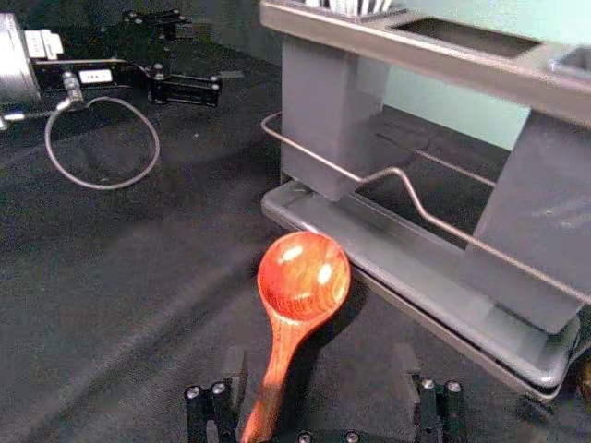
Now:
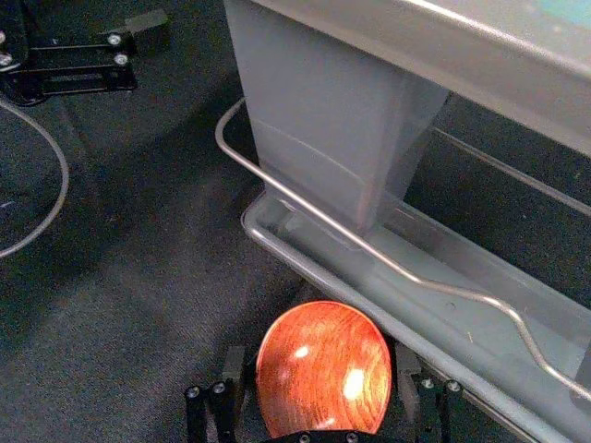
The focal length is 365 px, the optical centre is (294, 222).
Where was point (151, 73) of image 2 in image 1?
[214, 129]
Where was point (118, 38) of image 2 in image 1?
[216, 78]
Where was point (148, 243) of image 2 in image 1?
[195, 210]
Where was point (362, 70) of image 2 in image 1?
[335, 64]
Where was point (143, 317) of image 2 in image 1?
[184, 247]
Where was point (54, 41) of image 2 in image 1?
[183, 72]
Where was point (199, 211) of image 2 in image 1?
[233, 198]
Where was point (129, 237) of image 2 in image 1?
[183, 205]
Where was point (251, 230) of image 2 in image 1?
[266, 202]
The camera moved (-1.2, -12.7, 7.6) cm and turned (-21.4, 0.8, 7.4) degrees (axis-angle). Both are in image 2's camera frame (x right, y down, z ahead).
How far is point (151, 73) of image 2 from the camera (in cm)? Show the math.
Match in image 1: (214, 129)
Lens distortion: small
Corrected for the turn = (214, 129) rotated by (21.4, -0.8, -7.4) degrees = (170, -26)
Disparity in y = -26 − 73 = -99 px
Pixels from centre = -26 − 222 = -248 px
Depth = (focal length × move down − pixels from centre × move ahead) ÷ disparity = (365 × (-12.7) − (-248) × 7.6) ÷ (-99) = (-4635.5 − (-1884.8)) ÷ (-99) = -2750.7 ÷ (-99) = 27.8 cm
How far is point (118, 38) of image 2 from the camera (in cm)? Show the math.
Match in image 1: (216, 78)
Lens distortion: small
Corrected for the turn = (216, 78) rotated by (21.4, -0.8, -7.4) degrees = (156, -102)
Disparity in y = -102 − 38 = -140 px
Pixels from centre = -102 − 222 = -324 px
Depth = (focal length × move down − pixels from centre × move ahead) ÷ disparity = (365 × (-12.7) − (-324) × 7.6) ÷ (-140) = (-4635.5 − (-2462.4)) ÷ (-140) = -2173.1 ÷ (-140) = 15.5 cm
